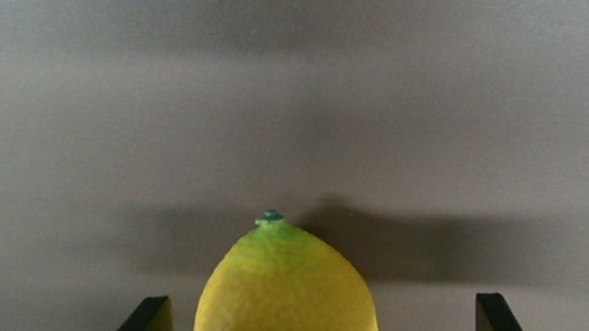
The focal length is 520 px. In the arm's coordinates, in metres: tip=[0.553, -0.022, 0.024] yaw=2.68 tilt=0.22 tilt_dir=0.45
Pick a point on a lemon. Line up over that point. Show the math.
Lemon: pixel (286, 323)
Spot straight below the gripper: (325, 302)
Error right in the image ~ -0.010 m
Error up in the image ~ 0.000 m
Image right, in the arm's axes = (cos(yaw), sin(yaw)) = (cos(2.68), sin(2.68)) = (-0.895, 0.445)
Image up, in the arm's axes = (-sin(yaw), cos(yaw)) = (-0.445, -0.895)
Move = error right * image right + error up * image up = -0.010 * (-0.895, 0.445) + 0.000 * (-0.445, -0.895) = (0.009, -0.004) m
New position = tip + move = (0.553, -0.022) + (0.009, -0.004) = (0.562, -0.026) m
Length of the move = sqrt(0.009**2 + (-0.004)**2) = 0.010 m
Lined up before the move (within 0.02 m)? 0.010 < 0.02, so yes
